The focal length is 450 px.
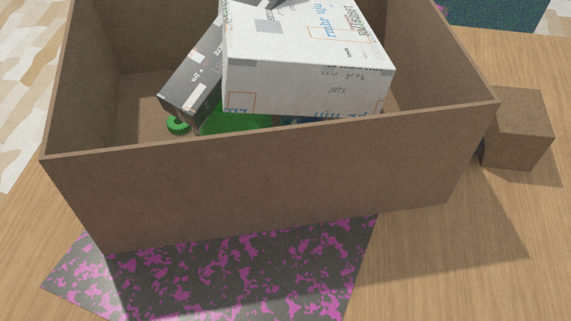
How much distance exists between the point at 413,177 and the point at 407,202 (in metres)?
0.05

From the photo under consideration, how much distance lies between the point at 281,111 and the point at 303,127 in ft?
0.19

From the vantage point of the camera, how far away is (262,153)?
400mm

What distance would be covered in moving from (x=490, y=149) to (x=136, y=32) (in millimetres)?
490

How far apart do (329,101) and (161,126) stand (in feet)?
0.89

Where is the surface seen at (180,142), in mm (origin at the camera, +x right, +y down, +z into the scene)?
(-87, -15, 369)

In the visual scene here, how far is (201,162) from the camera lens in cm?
39.4

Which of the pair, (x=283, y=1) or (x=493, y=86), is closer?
(x=283, y=1)

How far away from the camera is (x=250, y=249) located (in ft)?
1.63

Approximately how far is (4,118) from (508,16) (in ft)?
5.15

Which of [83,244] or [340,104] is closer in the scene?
[340,104]

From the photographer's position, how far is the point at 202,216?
18.28 inches

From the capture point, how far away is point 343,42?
1.455ft

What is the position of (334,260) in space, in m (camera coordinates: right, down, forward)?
(0.054, 0.110, 0.489)

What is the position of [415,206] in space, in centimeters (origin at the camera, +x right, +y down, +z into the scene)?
(15.4, 5.5, 52.9)

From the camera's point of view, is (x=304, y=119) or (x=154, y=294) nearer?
(x=154, y=294)

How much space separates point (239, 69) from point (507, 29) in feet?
3.16

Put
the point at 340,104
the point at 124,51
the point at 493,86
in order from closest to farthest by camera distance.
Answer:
1. the point at 340,104
2. the point at 493,86
3. the point at 124,51

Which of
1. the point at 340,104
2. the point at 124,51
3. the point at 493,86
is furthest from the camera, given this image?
the point at 124,51

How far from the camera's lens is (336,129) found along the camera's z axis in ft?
1.28

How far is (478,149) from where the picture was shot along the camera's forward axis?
1.822ft

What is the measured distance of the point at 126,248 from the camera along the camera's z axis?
48.6 cm

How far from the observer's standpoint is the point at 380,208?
0.52 meters
